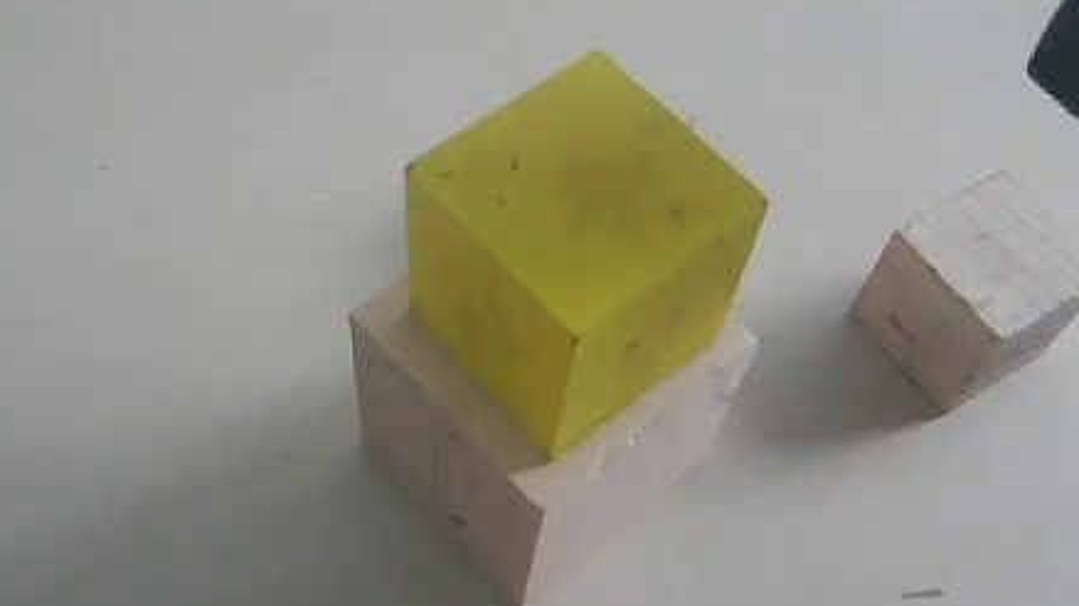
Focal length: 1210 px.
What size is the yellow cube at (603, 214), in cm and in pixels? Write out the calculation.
Actual size ≈ 8.0 cm
Edges: (454, 353), (693, 132)
Size in the image = √((693 - 454)² + (353 - 132)²) = 326 px
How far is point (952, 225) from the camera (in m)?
0.39
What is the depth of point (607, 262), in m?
0.26
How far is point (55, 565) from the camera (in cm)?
36.5
